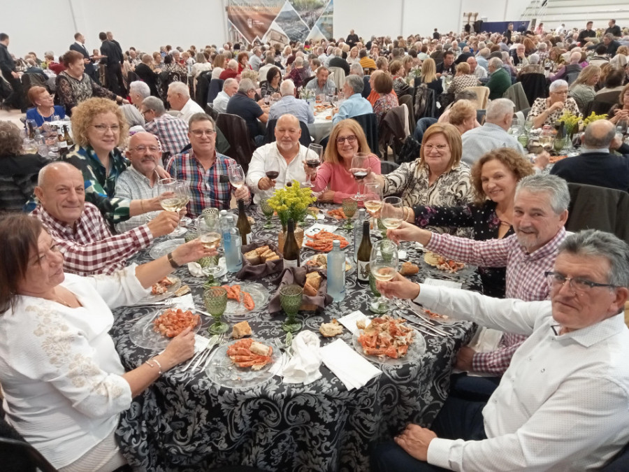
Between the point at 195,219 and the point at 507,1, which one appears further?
the point at 507,1

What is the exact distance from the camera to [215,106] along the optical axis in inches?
264

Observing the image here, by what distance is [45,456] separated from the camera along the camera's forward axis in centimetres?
139

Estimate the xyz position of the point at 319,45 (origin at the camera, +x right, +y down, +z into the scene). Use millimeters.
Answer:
(173, -7244, 15398)

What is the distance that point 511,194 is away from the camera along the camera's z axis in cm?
228

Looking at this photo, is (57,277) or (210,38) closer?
(57,277)

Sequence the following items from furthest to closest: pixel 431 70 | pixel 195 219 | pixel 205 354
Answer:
pixel 431 70, pixel 195 219, pixel 205 354

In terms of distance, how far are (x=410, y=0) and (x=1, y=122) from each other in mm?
22651

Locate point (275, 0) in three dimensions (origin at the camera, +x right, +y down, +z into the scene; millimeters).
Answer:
(-1730, -10318, 17703)

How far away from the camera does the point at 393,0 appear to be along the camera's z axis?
21.0m

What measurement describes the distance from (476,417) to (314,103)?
6313mm

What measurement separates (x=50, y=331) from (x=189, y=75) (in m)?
10.8

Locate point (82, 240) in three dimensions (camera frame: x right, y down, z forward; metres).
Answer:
(-1.26, 0.02, 2.19)

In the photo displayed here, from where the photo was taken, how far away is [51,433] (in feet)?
4.54

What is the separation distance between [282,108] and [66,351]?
4.63 m

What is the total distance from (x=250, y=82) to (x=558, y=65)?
7.43 metres

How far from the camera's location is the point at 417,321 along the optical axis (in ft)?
5.71

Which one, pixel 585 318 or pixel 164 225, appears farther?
pixel 164 225

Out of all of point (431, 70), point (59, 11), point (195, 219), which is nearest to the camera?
point (195, 219)

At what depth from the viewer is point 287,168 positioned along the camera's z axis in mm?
3482

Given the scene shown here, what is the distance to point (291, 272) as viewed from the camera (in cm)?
195

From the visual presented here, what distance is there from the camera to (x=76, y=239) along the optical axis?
219 centimetres

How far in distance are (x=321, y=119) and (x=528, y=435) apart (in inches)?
214
